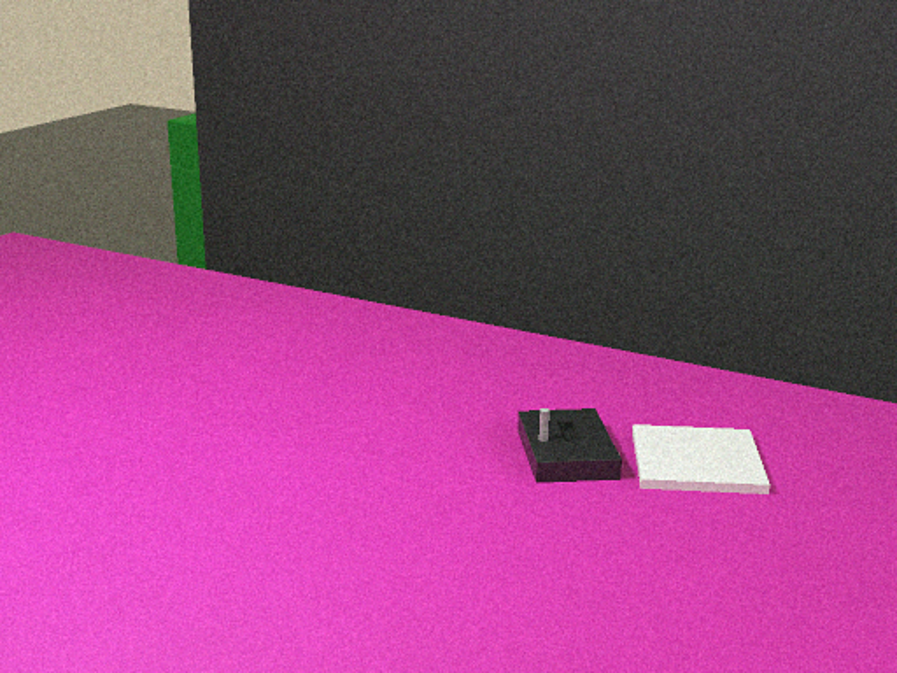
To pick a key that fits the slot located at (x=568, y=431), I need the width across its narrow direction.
Around 1.0 cm
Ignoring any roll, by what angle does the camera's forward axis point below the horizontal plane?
Around 21 degrees
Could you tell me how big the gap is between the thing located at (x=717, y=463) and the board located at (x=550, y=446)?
Around 1.2 cm
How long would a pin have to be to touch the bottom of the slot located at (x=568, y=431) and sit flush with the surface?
Around 0.5 cm
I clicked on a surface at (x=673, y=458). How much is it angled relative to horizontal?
Around 0 degrees
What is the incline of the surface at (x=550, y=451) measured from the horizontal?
Around 0 degrees
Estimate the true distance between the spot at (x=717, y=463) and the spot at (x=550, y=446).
Around 10.6 cm
